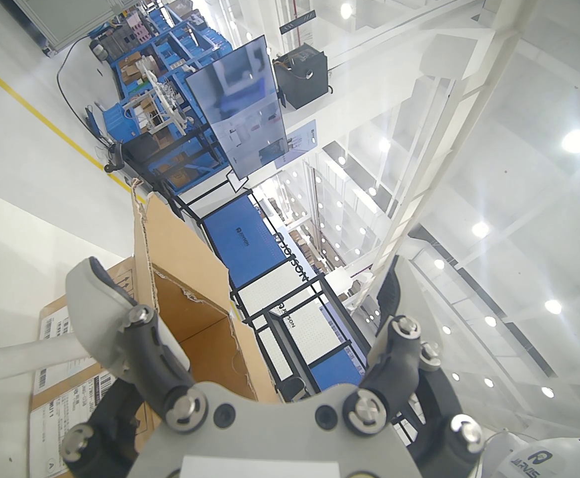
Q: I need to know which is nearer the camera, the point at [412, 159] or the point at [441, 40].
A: the point at [441, 40]
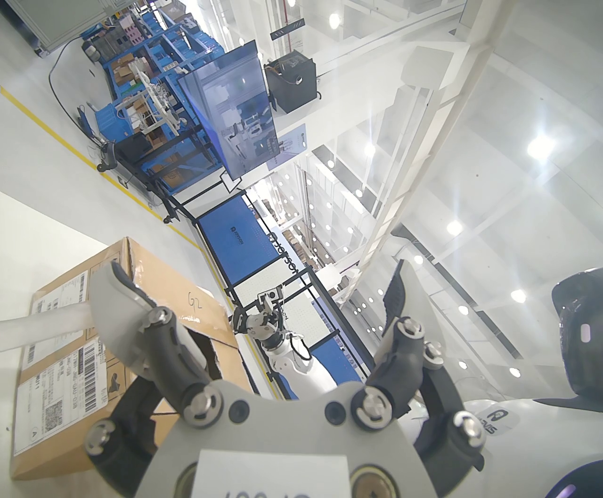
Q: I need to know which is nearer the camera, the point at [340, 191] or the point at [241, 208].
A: the point at [241, 208]
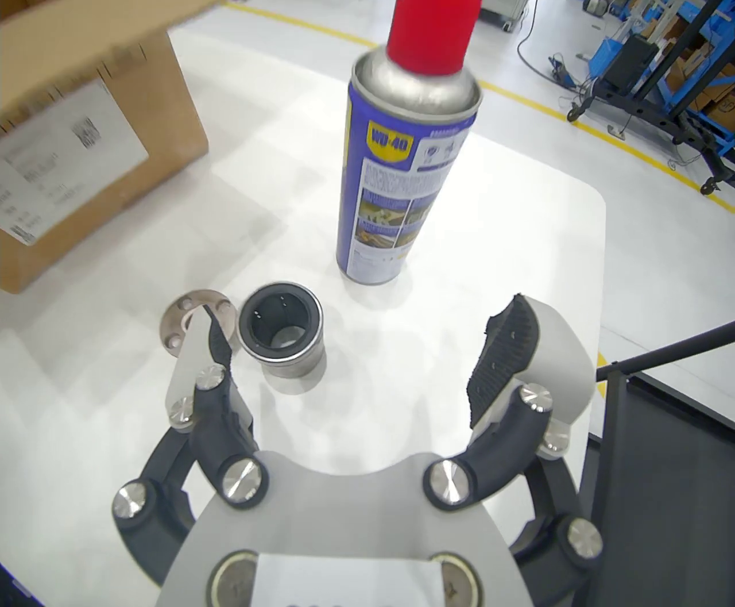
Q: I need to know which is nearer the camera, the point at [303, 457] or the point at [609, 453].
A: the point at [303, 457]
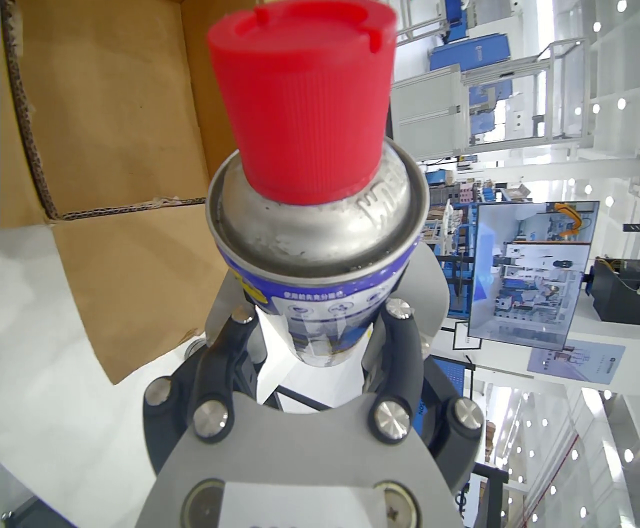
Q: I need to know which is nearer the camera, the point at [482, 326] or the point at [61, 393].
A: the point at [61, 393]
